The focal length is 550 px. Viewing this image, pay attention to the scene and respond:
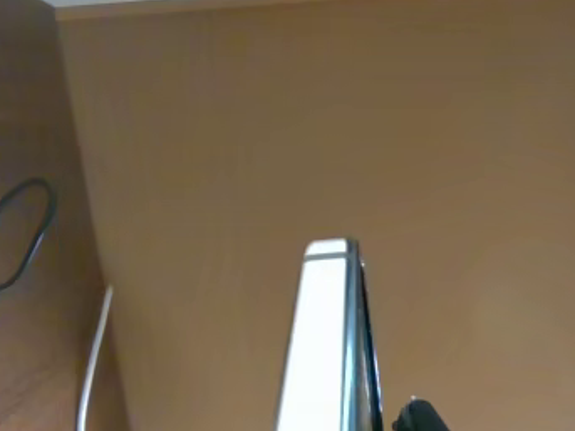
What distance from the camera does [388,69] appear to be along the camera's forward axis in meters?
0.711

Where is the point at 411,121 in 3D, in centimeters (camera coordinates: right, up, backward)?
(16.7, 12.5, -71.4)

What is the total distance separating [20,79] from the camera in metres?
0.645

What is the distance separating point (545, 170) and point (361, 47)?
0.298m

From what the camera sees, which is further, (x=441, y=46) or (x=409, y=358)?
(x=409, y=358)

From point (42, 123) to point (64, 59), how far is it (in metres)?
0.120

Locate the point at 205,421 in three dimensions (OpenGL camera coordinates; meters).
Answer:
(-0.114, -0.297, -0.801)

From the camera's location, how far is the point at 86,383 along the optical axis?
0.705 metres

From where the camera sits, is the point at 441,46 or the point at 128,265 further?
the point at 128,265

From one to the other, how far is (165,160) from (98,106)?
0.356 feet

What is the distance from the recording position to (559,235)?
707mm

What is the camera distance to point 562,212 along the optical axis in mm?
703

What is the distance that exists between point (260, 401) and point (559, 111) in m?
0.580

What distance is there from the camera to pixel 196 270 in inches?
30.47

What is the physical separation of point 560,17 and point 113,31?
22.97 inches

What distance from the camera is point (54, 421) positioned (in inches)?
24.48

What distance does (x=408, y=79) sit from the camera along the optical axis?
0.709m

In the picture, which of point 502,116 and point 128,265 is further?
point 128,265

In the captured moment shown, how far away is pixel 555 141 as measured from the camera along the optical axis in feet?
2.279

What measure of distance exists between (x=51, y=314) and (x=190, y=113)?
296 mm

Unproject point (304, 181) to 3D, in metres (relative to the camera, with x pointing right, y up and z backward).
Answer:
(0.026, 0.045, -0.740)
